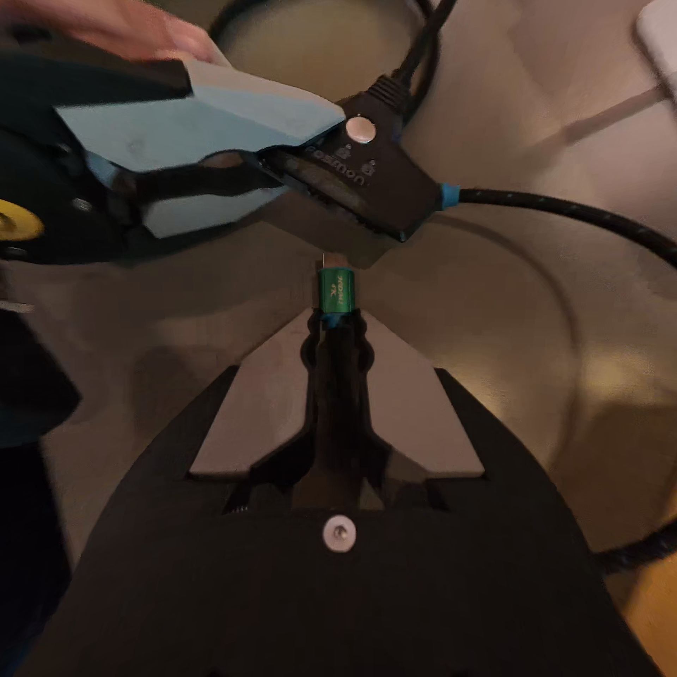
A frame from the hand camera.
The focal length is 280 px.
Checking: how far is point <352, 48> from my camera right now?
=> I'd say 7.8 inches.
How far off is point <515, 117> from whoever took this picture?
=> Approximately 7.4 inches.
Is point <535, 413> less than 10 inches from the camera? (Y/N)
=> Y
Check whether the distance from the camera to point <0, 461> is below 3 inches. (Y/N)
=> N
